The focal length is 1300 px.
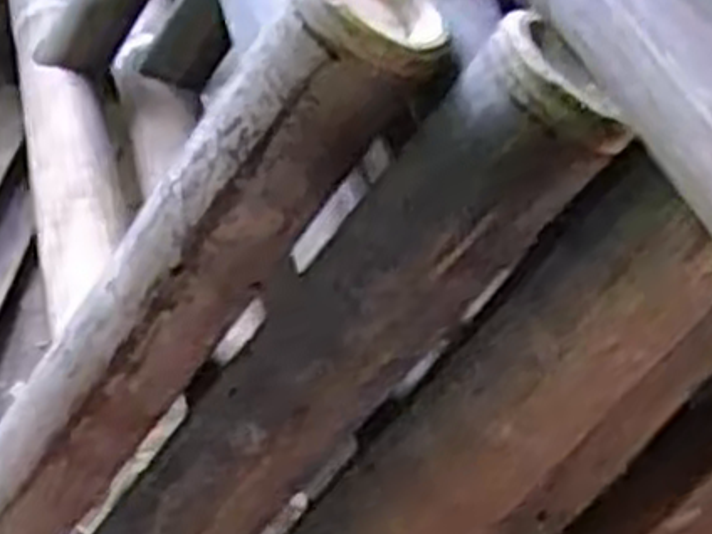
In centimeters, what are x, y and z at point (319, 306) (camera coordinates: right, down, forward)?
(-1.7, 1.9, 62.3)

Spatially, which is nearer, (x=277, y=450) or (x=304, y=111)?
(x=304, y=111)

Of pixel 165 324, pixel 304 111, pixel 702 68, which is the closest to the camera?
pixel 702 68

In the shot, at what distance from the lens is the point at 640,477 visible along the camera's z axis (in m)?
0.743

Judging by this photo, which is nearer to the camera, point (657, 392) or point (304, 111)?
point (304, 111)

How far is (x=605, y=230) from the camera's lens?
0.575m

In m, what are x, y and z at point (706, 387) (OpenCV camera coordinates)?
(0.175, 0.060, 0.688)

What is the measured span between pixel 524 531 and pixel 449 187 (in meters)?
0.241

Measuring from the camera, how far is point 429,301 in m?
0.608

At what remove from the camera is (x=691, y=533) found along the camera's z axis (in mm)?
698

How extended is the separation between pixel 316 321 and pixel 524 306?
3.82 inches

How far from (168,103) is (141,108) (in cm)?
2.1

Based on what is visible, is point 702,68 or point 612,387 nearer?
point 702,68

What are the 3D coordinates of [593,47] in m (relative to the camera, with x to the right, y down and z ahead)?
(0.093, -0.086, 0.521)

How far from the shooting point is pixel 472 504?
646mm

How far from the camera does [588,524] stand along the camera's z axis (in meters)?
0.770

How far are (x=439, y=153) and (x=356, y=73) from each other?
0.053 metres

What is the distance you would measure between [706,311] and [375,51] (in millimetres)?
185

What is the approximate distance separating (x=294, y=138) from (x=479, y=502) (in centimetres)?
20.4

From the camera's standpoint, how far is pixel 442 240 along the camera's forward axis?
57.9 cm

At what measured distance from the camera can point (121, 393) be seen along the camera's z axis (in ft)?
2.162

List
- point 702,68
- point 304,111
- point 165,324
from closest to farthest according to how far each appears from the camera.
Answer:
point 702,68
point 304,111
point 165,324

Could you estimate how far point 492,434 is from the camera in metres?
0.621
